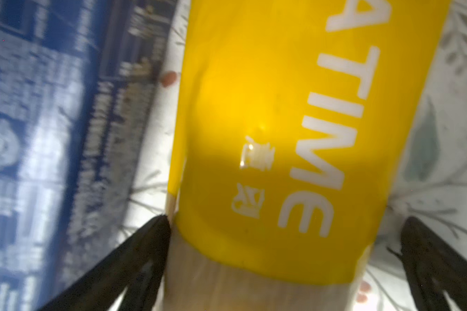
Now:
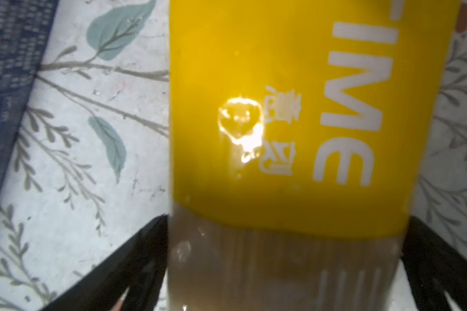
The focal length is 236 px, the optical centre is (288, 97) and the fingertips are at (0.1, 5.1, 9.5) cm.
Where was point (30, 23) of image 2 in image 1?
[126, 163]
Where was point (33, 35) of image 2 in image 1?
[128, 170]
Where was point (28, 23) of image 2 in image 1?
[125, 164]
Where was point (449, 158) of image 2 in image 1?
out of view
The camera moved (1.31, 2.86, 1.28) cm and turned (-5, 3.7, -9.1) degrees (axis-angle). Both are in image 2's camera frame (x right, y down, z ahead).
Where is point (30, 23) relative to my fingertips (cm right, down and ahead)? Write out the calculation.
Match in image 1: (126, 163)
Lens distortion: small, but non-square pixels can throw off triangulation
Depth ≈ 7.8 cm
Right of the camera ≈ -8.6 cm
Down from the camera ≈ -2.3 cm
Offset = (right, down, depth) − fingertips = (-8.6, -2.3, 7.8) − (0.1, 5.1, 9.5) = (-8.7, -7.4, -1.7) cm
Would closing now pinch that exact spot? no
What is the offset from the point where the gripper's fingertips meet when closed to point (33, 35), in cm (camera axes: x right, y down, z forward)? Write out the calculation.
Match in image 1: (128, 170)
Lens distortion: small, but non-square pixels can throw off triangulation
Depth ≈ 8.1 cm
Right of the camera ≈ -8.9 cm
Down from the camera ≈ -2.0 cm
Offset = (right, down, depth) − fingertips = (-8.9, -2.0, 8.1) − (0.1, 5.1, 9.5) = (-9.0, -7.1, -1.4) cm
Would closing now pinch that exact spot? no
